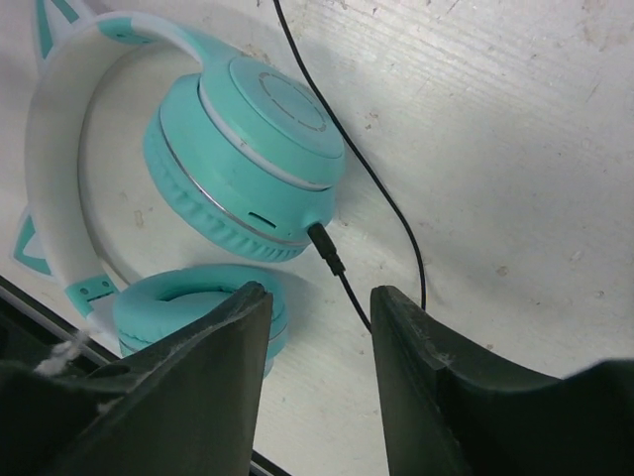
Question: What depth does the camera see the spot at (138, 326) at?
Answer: It's roughly 19.7 cm from the lens.

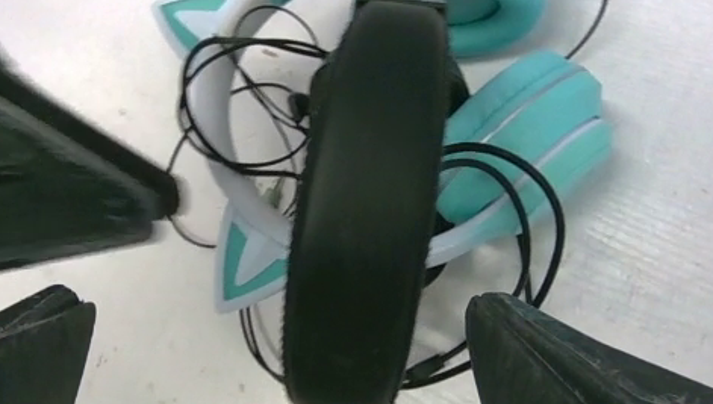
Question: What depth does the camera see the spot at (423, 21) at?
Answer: It's roughly 20.2 cm from the lens.

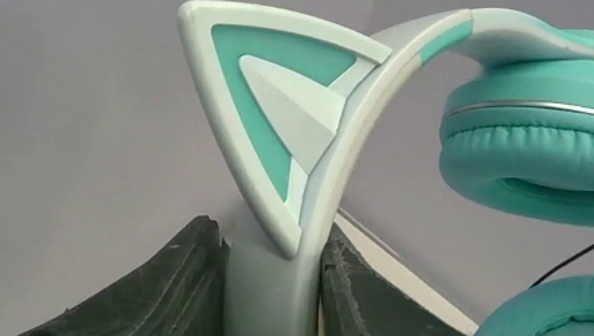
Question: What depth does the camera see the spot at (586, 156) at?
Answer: It's roughly 17.0 cm from the lens.

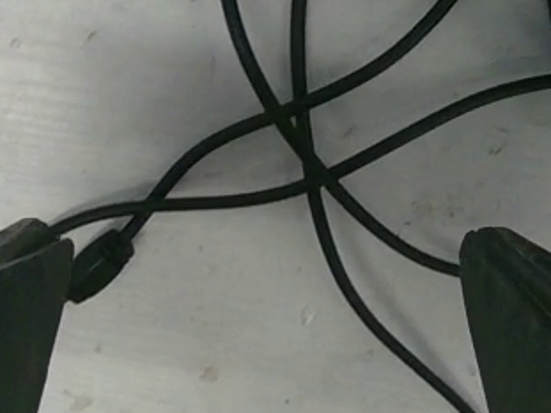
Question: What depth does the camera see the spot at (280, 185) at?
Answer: It's roughly 19.0 cm from the lens.

